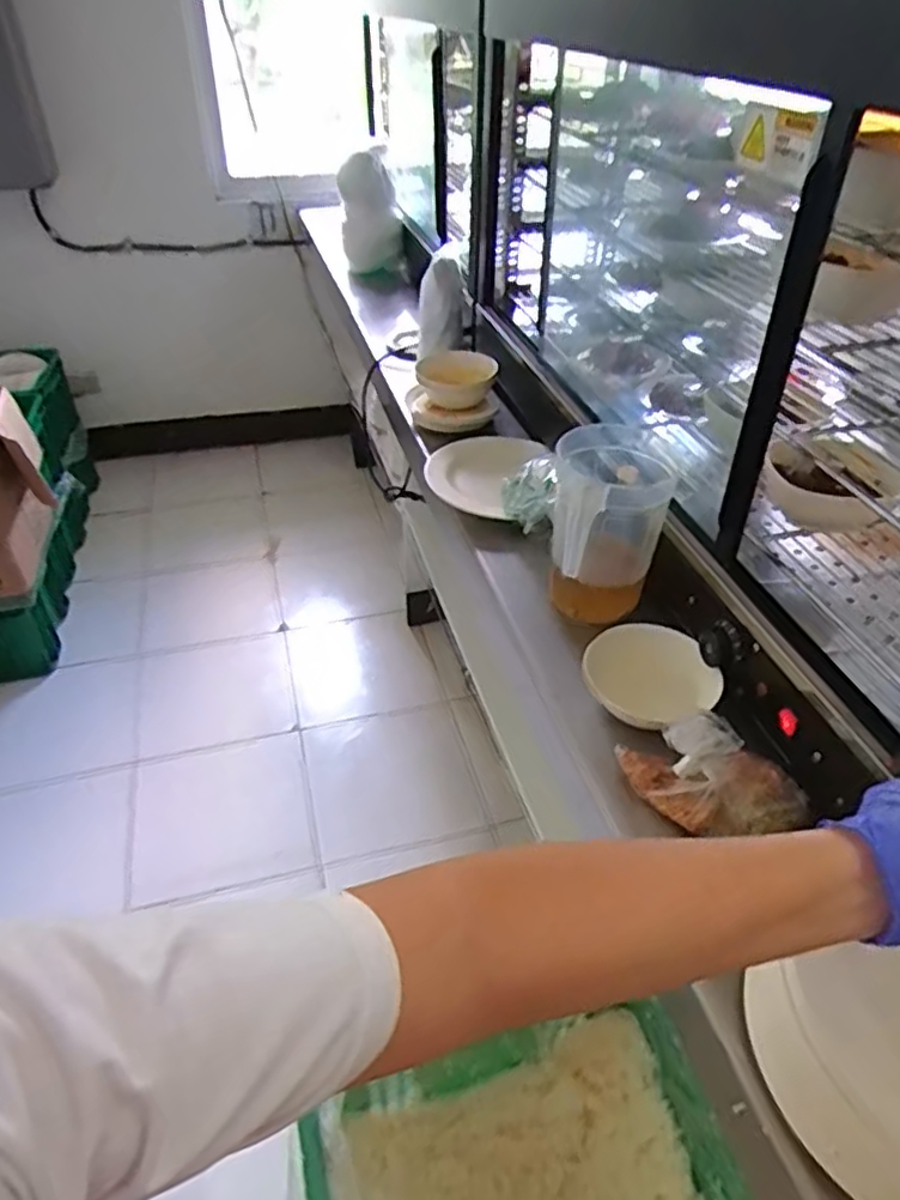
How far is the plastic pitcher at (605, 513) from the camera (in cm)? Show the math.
Edge pixels: (614, 424), (606, 626)
Real size ≈ 24.6 cm
Size in pixels = √((614 - 606)² + (626 - 424)²) = 202 px
Focal length ≈ 750 px
Depth = focal length × real size / size in pixels = 750 × 24.6 / 202 = 91.3 cm
